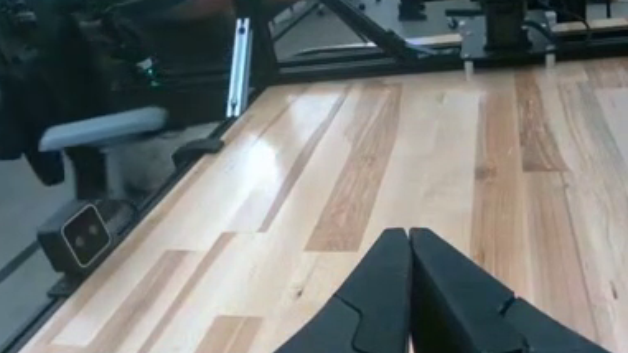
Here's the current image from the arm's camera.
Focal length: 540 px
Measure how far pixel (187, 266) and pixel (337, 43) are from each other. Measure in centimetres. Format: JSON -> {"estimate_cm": 57.1}
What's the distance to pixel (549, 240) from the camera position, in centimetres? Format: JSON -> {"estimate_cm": 39.4}
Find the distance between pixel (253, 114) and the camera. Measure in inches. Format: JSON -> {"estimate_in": 29.1}
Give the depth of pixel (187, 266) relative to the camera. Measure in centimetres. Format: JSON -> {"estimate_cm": 46.2}
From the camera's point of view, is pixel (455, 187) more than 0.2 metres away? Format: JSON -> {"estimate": true}
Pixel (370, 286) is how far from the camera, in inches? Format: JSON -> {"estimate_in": 3.1}
